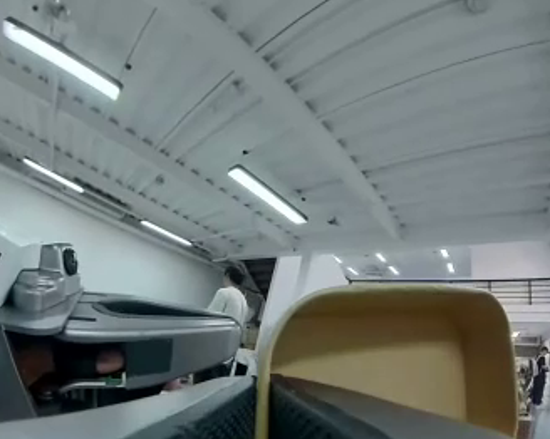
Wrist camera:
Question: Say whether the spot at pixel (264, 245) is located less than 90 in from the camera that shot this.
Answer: no

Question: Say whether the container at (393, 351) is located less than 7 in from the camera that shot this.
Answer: yes

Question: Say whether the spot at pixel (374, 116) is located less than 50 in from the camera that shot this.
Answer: no

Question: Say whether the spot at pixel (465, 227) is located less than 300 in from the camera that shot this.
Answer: yes

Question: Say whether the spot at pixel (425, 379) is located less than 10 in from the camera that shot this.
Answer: yes

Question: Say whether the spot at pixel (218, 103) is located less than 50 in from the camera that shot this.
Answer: no

